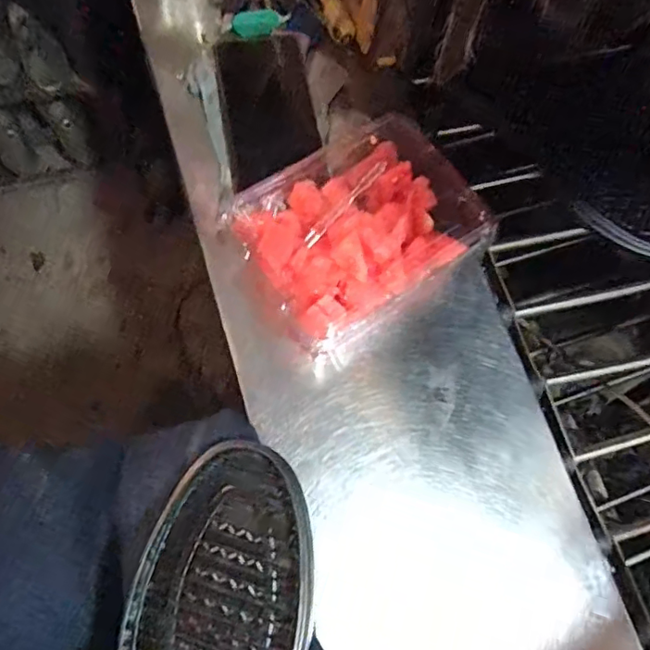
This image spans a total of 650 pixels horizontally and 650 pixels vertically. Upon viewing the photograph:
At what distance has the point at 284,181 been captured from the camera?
427mm

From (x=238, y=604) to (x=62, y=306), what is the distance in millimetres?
1047

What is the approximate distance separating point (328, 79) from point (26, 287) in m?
0.942

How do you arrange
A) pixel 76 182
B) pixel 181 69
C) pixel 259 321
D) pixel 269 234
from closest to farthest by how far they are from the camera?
pixel 269 234
pixel 259 321
pixel 181 69
pixel 76 182

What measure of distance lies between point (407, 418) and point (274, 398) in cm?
10.3

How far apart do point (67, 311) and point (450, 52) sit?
1.017m

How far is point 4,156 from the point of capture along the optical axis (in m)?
1.052

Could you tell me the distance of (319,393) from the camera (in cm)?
43.9

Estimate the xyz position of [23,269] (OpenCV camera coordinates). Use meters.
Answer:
(-0.630, -0.115, 1.189)

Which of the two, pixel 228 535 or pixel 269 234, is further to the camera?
pixel 269 234

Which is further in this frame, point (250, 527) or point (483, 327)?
point (483, 327)

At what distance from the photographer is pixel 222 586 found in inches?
13.95

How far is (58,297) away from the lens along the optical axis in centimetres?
123.0

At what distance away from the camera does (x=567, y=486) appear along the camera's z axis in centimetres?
43.0

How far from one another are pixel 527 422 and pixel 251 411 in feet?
0.703

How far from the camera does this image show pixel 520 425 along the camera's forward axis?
44.3cm

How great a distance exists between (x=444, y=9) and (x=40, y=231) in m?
0.978

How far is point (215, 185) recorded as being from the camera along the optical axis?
473mm

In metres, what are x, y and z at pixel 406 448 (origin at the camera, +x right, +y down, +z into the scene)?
(0.062, 0.093, 0.427)

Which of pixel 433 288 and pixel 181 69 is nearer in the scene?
pixel 433 288

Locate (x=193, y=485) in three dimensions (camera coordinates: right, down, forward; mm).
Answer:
(-84, 104, 367)

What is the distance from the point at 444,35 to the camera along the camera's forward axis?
492mm

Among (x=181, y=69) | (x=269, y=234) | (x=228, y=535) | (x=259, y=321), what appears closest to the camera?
(x=228, y=535)
